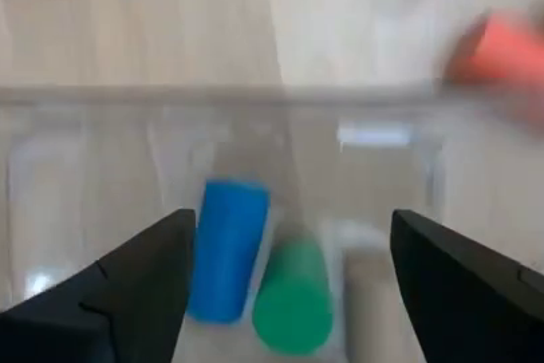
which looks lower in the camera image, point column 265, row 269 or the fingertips point column 265, row 269
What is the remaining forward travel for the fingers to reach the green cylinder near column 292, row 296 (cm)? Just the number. 4.6
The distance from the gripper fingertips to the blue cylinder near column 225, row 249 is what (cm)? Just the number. 9.3
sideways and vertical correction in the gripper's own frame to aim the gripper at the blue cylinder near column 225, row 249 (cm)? 2.3 left and 5.5 down
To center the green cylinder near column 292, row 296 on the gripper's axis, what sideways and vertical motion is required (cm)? 0.5 right and 5.9 down
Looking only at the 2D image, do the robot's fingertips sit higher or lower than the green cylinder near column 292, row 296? higher
